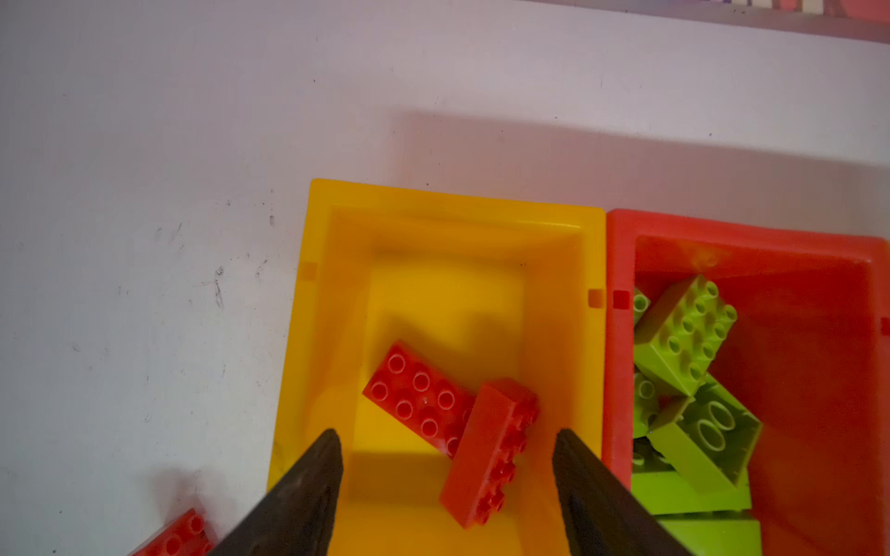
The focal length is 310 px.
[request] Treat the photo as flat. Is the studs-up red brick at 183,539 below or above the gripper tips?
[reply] In the photo, the studs-up red brick at 183,539 is below the gripper tips.
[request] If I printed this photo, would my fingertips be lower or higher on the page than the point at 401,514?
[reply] In the photo, the fingertips appear higher than the point at 401,514.
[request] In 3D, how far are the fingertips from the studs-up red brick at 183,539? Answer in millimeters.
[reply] About 177 mm from the studs-up red brick at 183,539.
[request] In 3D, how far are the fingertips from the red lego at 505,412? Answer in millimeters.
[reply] About 64 mm from the red lego at 505,412.
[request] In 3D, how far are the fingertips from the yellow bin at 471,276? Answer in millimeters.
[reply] About 115 mm from the yellow bin at 471,276.
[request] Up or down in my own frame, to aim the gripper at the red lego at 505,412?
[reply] In the gripper's own frame, pointing straight at the red lego at 505,412 requires the gripper to move down.
